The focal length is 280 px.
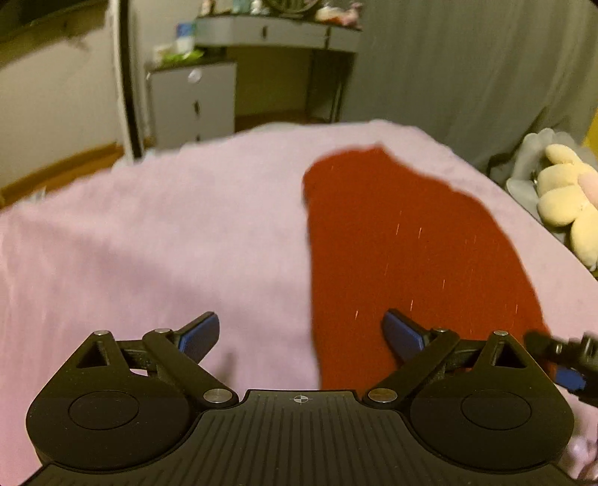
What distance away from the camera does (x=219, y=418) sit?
0.172ft

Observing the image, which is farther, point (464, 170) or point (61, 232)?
point (464, 170)

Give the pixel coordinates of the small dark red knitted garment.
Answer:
(403, 246)

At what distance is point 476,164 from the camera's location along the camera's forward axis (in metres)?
1.059

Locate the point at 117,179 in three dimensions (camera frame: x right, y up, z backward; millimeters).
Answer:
(-263, 98, -328)

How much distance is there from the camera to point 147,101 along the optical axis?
3.437 feet

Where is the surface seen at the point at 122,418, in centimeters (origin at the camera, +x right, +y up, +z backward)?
(-4.1, -3.9, -4.5)

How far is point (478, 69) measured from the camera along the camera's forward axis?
0.865 meters

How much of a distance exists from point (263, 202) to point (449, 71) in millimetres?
1241

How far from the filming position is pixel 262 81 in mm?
1558

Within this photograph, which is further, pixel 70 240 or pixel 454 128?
pixel 454 128

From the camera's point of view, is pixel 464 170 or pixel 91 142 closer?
pixel 464 170

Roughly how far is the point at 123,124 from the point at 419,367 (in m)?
1.478

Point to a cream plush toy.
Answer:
[568,209]

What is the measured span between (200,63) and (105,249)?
1.128 m

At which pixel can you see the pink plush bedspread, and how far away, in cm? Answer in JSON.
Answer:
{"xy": [157, 239], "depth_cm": 25.3}

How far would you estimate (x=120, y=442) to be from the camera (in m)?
0.038

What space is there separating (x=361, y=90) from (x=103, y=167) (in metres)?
1.558

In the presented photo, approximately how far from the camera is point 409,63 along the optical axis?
3.696ft

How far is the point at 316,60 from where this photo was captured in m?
1.608

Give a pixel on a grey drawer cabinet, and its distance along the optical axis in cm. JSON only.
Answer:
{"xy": [194, 105], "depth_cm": 108.5}
